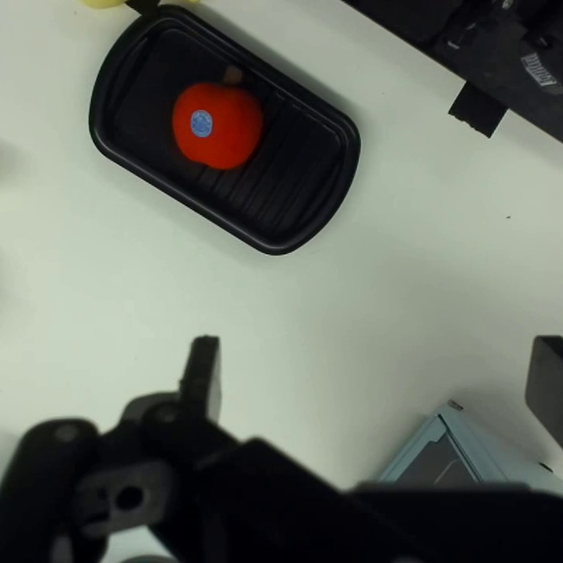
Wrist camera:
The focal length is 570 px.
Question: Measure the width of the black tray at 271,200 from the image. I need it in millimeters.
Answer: 150 mm

